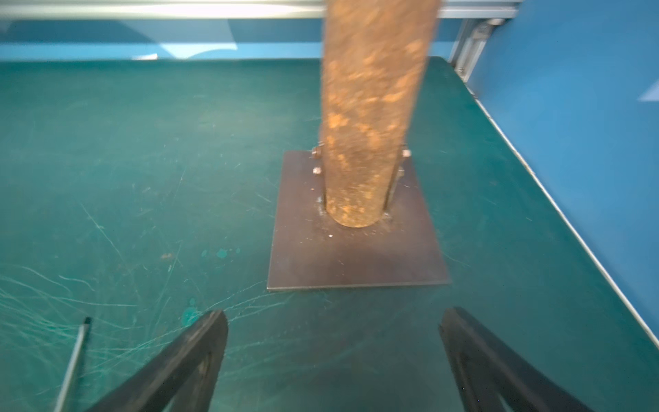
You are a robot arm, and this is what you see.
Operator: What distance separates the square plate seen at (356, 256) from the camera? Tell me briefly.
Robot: Around 19.7 centimetres.
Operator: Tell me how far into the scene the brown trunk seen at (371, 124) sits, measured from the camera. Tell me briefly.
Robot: 12.3 centimetres from the camera.
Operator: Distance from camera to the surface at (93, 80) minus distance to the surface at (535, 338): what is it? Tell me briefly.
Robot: The surface at (93, 80) sits 17.7 centimetres further back.
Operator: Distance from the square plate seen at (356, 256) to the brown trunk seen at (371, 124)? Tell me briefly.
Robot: Looks like 11.2 centimetres.
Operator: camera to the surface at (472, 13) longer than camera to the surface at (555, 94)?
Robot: yep
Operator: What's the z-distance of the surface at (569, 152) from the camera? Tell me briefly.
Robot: Roughly 23.3 centimetres.
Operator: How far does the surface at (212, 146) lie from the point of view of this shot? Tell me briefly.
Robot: It's about 27.4 centimetres away.
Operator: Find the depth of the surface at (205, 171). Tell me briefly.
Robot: Roughly 25.0 centimetres.
